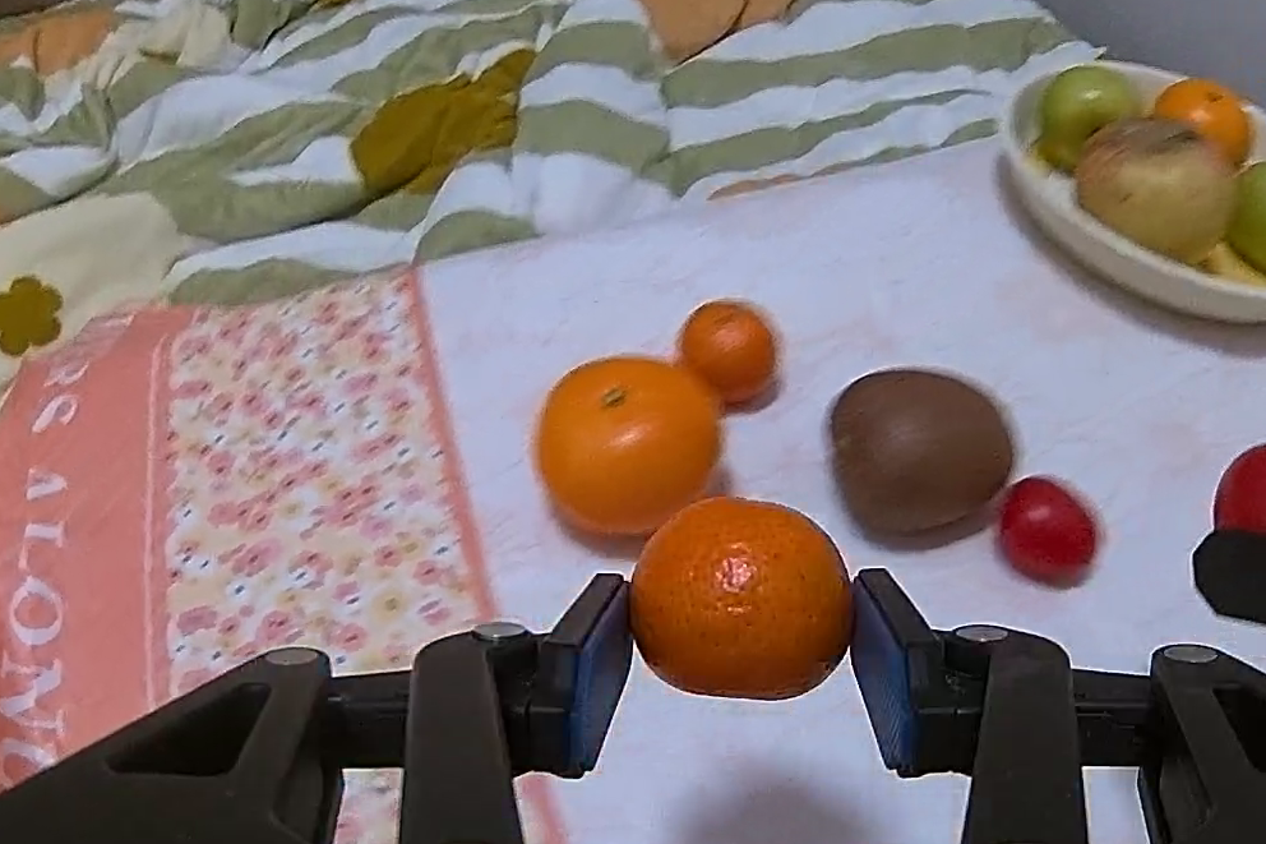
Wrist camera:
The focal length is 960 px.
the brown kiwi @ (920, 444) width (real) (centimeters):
6
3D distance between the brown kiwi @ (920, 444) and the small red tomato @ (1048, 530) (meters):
0.05
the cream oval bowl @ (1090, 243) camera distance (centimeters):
38
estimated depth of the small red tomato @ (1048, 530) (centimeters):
28
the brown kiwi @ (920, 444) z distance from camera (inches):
11
